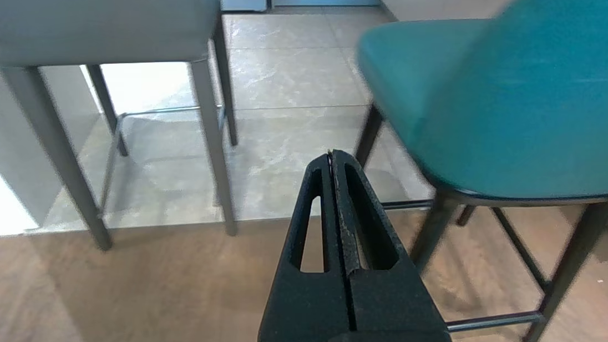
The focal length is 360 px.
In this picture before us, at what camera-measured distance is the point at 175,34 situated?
0.634 meters

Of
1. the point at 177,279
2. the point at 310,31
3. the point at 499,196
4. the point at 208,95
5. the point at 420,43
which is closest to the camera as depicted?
the point at 499,196

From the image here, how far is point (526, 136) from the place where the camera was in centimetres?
33.7

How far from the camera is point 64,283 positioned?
0.896 m

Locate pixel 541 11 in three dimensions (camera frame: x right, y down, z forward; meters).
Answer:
(0.173, -0.115, 0.260)

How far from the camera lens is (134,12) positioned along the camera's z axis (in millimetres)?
600

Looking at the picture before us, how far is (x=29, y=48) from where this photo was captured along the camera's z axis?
0.611m

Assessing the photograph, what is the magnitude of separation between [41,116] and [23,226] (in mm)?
493

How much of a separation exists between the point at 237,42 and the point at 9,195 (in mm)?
1356

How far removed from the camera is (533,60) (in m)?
0.284

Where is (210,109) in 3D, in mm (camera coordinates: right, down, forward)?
(-195, -128, 751)

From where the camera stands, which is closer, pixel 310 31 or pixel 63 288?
pixel 63 288

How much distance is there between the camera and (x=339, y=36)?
2066 millimetres

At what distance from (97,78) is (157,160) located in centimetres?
31.9

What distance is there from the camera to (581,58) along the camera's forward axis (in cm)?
27.0

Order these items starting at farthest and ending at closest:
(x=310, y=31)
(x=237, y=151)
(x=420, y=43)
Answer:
(x=310, y=31) → (x=237, y=151) → (x=420, y=43)

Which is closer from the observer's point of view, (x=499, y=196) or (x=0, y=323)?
(x=499, y=196)

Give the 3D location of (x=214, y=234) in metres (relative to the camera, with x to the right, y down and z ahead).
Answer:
(-0.257, 0.182, 1.028)

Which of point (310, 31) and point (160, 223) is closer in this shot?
point (160, 223)

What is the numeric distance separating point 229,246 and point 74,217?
0.477 m

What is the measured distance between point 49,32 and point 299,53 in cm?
141.3

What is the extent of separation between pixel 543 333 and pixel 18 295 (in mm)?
1238

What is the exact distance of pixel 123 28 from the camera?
61.3 cm
